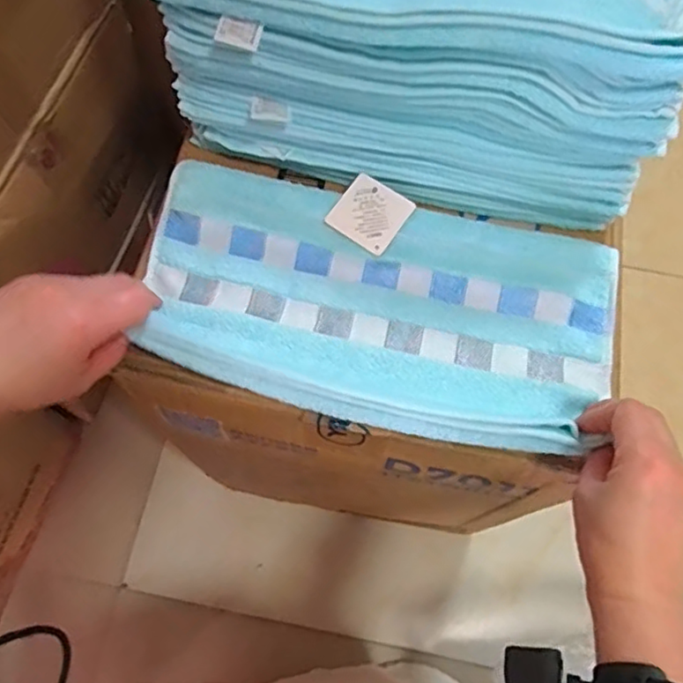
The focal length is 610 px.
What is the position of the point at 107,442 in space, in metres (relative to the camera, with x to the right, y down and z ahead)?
(-0.327, 0.142, 0.861)

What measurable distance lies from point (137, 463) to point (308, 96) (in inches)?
23.65

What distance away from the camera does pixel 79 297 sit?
1.164ft

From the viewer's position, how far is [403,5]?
0.348 meters

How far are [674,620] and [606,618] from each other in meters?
0.032

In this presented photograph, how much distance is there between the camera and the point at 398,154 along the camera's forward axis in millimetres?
452

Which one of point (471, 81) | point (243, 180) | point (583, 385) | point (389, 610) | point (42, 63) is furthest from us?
point (389, 610)

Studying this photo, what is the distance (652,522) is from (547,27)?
10.55 inches

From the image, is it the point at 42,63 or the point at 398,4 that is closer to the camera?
the point at 398,4

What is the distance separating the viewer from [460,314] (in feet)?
1.419

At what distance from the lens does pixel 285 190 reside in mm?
468

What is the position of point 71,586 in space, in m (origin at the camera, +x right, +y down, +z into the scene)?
(-0.342, 0.310, 0.778)

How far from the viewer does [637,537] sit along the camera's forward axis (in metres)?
0.318

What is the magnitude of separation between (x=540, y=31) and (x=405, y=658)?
0.696m

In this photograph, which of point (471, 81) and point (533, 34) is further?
point (471, 81)

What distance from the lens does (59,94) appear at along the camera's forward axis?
0.585 meters

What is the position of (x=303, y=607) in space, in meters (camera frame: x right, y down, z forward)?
(-0.048, 0.337, 0.779)

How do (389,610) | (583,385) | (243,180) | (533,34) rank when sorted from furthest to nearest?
1. (389,610)
2. (243,180)
3. (583,385)
4. (533,34)

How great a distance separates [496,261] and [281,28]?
21.2cm

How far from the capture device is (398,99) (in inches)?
15.95

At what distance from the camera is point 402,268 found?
439 mm

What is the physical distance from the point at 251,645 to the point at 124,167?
23.63 inches

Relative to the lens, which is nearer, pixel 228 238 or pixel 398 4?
pixel 398 4
